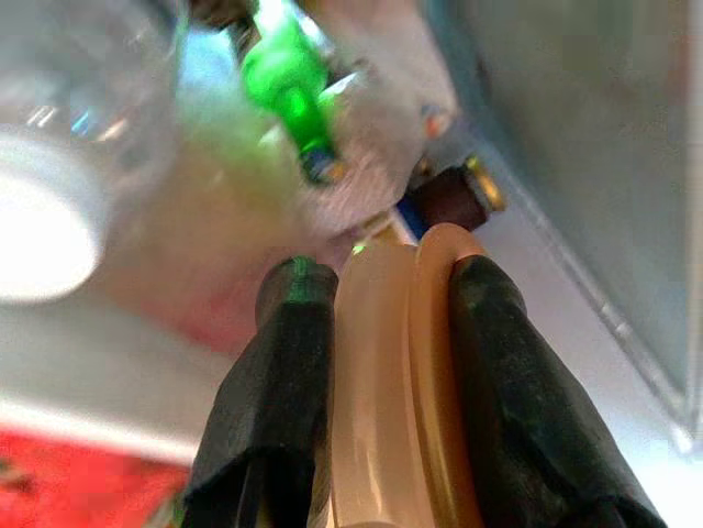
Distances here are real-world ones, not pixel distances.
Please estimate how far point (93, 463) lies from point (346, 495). 188 mm
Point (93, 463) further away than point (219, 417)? yes
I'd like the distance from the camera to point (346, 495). 64 mm
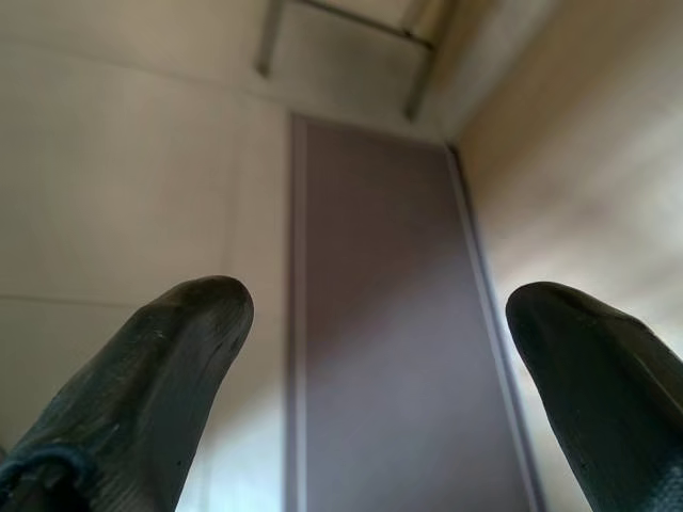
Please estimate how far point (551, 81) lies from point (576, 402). 983 mm
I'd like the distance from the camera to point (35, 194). 789 mm
